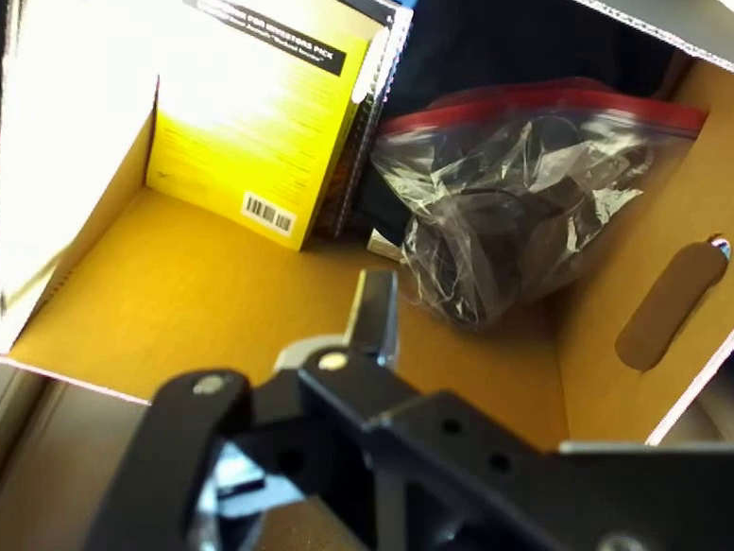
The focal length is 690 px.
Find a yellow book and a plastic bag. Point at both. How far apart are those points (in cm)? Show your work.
Yellow book: at (267, 82), depth ≈ 50.0 cm
Plastic bag: at (515, 163), depth ≈ 54.4 cm
Gap in the image plane ≈ 19.0 cm
Depth gap = 54.4 − 50.0 = 4.4 cm
Straight-line distance = √(gap in the image plane² + depth gap²) = √(19.0² + 4.4²) = 19.5 cm
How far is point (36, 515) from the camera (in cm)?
39.9
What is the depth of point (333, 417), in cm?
10.5
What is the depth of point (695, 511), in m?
0.09
